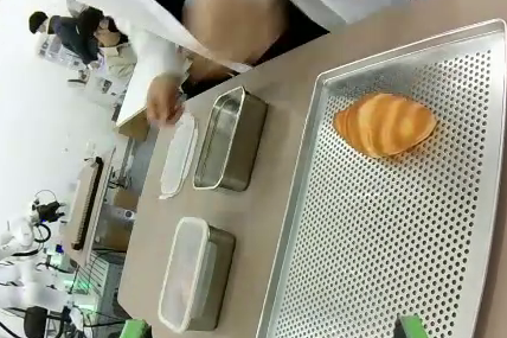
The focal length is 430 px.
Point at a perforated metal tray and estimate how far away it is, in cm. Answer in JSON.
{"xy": [386, 237], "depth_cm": 44.0}
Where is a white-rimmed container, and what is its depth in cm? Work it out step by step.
Position in the image: (197, 272)
Opposite edges: (183, 331), (208, 224)
Size in pixels = sqrt((208 - 183)^2 + (331 - 224)^2) = 110 px
Physical size: about 17.4 cm
Distance from the camera = focal length * physical size / size in pixels = 430 * 17.4 / 110 = 68.0 cm
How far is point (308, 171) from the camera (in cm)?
58.8
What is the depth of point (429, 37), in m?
0.440
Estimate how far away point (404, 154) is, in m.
0.448
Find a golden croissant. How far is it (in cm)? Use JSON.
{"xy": [386, 123], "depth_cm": 42.5}
